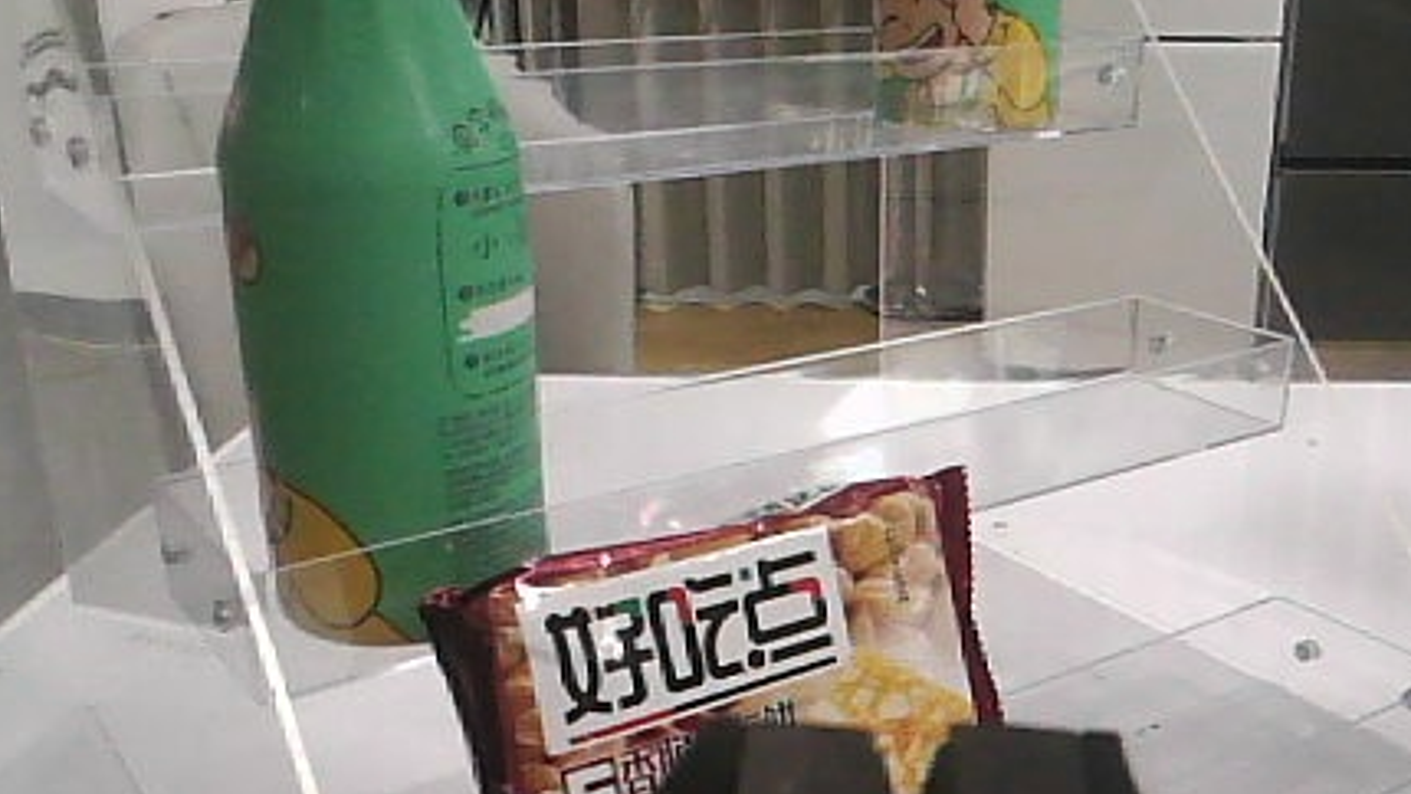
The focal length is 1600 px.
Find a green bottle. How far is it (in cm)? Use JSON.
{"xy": [365, 152], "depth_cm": 34.5}
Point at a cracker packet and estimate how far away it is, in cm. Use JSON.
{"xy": [818, 611], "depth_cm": 38.9}
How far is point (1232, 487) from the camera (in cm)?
78.1
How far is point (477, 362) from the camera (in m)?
0.369
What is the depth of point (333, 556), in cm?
37.0
